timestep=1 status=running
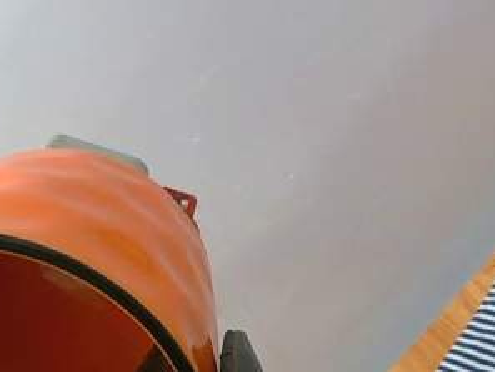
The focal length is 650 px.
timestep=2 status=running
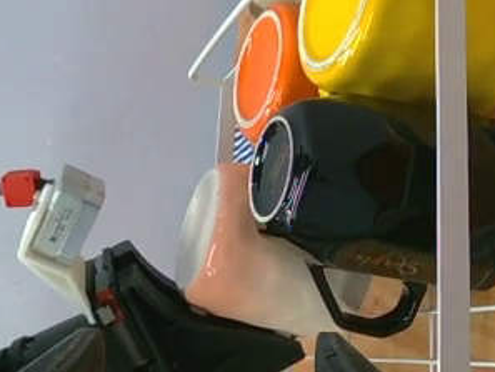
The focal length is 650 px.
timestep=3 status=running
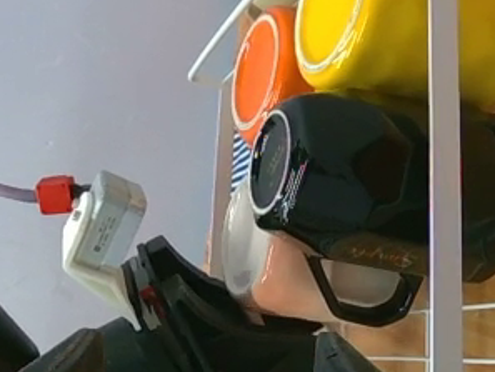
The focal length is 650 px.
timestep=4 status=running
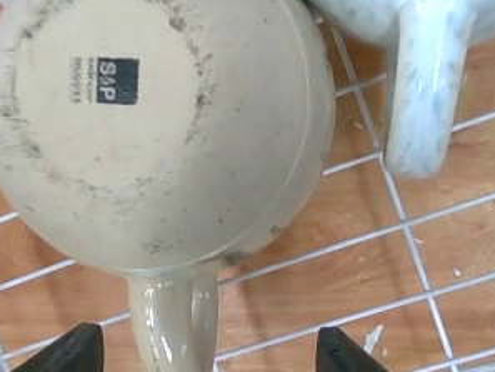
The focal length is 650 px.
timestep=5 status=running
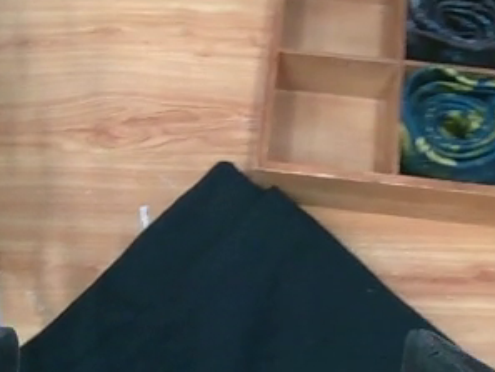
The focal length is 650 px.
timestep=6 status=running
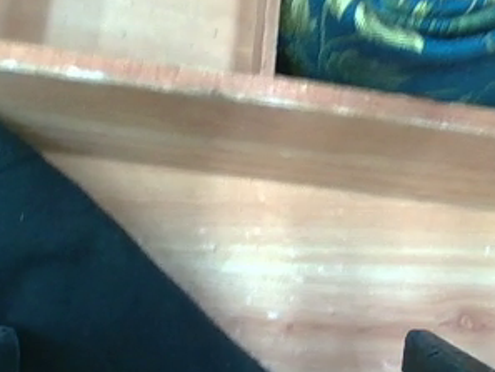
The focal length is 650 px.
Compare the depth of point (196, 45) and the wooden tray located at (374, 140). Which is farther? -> Point (196, 45)
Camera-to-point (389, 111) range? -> About 16 centimetres
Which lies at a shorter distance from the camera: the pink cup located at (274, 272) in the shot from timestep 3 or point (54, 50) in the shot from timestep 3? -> The pink cup located at (274, 272) in the shot from timestep 3
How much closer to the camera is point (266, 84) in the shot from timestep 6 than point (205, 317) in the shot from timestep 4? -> 3 centimetres
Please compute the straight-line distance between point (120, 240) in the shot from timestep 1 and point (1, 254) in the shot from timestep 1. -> About 6 centimetres
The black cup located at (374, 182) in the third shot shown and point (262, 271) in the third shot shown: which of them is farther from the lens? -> Point (262, 271) in the third shot shown
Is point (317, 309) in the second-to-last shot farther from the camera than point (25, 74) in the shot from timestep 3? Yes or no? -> No
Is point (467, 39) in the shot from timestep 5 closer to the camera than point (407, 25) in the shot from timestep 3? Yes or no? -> No
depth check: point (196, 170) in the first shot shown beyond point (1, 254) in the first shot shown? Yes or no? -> Yes
